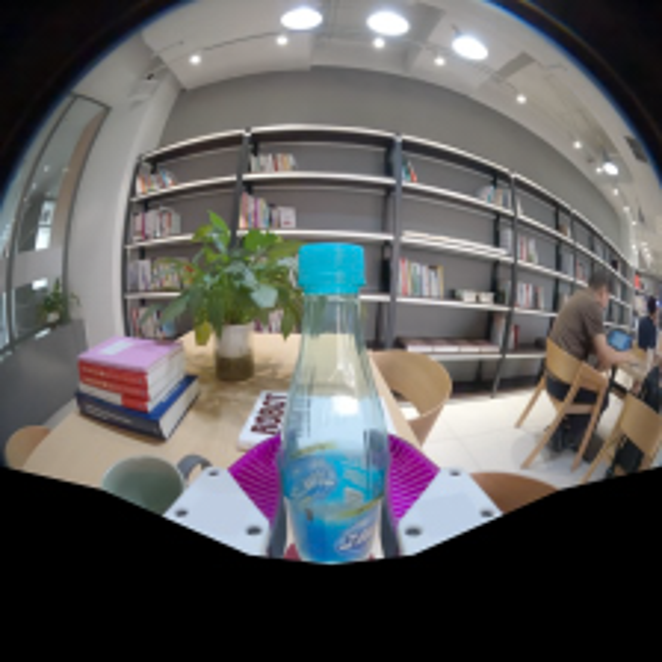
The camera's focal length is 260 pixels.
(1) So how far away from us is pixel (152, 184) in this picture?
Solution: About 1492 millimetres.
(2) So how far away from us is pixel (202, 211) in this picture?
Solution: About 1764 millimetres.
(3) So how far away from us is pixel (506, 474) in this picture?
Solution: About 289 millimetres.
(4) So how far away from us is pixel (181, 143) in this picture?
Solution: About 1344 millimetres.
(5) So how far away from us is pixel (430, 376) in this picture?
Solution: About 765 millimetres.
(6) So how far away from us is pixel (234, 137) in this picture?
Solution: About 1437 millimetres.
